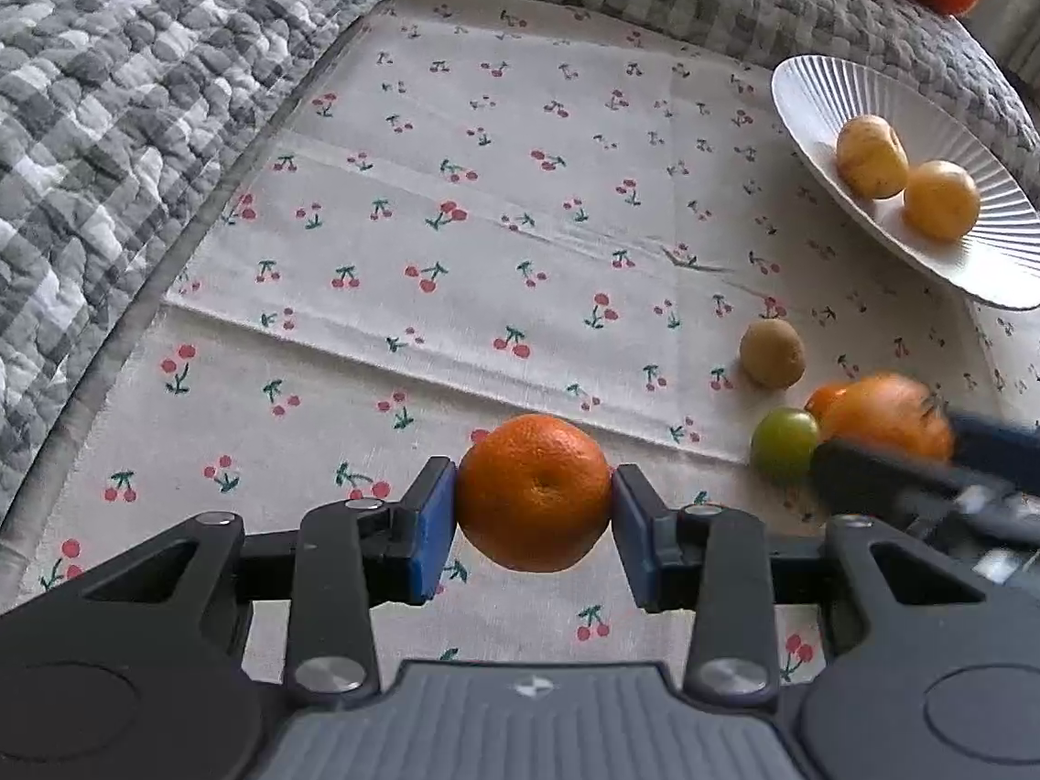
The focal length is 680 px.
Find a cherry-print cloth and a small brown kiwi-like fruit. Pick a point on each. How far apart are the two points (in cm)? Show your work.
Cherry-print cloth: at (509, 207), depth ~ 30.1 cm
Small brown kiwi-like fruit: at (774, 356), depth ~ 26.5 cm
Gap across the image ~ 12.6 cm
Depth gap = 30.1 - 26.5 = 3.6 cm
Straight-line distance = sqrt(gap across the image**2 + depth gap**2) = sqrt(12.6**2 + 3.6**2) = 13.1 cm
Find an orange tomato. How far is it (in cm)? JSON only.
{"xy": [885, 410], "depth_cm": 15.6}
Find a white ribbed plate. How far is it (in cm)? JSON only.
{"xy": [1002, 261], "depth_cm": 34.2}
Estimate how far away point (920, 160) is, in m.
0.404
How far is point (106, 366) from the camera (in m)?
0.204
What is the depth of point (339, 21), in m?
0.300
